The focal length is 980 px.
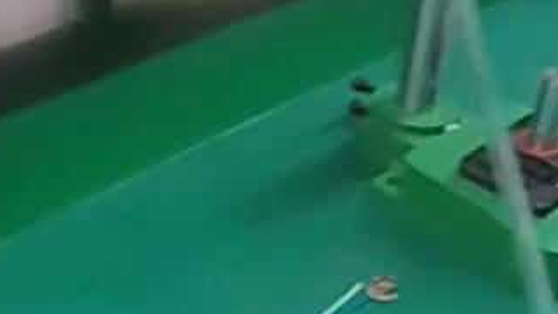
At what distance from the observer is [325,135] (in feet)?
2.467

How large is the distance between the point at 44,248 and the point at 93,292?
0.048 metres

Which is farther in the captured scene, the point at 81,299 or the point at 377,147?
the point at 377,147

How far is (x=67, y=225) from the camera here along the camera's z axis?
0.641m

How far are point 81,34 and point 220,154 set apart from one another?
1076 mm

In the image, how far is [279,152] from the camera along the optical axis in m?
0.732

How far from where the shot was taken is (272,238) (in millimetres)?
654

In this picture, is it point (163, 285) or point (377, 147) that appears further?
point (377, 147)

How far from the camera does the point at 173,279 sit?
60.9 cm

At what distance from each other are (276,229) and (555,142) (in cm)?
19.1

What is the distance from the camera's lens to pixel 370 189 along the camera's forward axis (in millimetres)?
695

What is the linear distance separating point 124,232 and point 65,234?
0.038 m

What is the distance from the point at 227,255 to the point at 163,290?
0.055m

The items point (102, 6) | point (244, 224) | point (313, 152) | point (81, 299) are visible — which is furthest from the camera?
point (102, 6)

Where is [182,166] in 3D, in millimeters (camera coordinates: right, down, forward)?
(-70, 7, 713)

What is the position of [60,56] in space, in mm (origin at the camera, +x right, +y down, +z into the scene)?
(-389, -178, 1733)

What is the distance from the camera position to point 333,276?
0.627 meters

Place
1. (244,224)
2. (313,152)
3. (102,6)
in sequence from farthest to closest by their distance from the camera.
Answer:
1. (102,6)
2. (313,152)
3. (244,224)

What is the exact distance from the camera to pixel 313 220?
0.673m

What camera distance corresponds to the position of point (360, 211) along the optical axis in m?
0.682

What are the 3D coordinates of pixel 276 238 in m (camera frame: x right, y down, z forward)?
(-0.002, 0.054, 0.655)

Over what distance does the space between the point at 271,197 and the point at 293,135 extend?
7.6 centimetres
